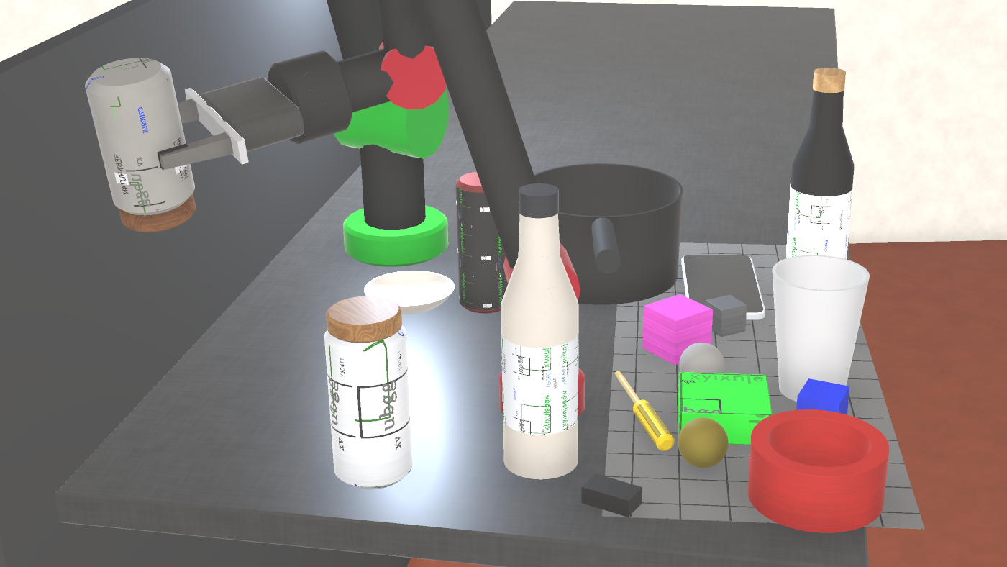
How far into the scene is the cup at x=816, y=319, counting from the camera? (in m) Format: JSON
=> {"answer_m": 1.19}
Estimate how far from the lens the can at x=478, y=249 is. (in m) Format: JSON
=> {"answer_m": 1.39}
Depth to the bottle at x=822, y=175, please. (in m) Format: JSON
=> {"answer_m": 1.37}
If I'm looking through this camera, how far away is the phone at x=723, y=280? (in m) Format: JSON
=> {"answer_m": 1.46}
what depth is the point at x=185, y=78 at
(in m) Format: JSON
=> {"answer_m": 1.42}
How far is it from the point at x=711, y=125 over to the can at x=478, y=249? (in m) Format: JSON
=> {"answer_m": 0.72}
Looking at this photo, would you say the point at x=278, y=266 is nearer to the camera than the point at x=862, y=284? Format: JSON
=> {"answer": false}
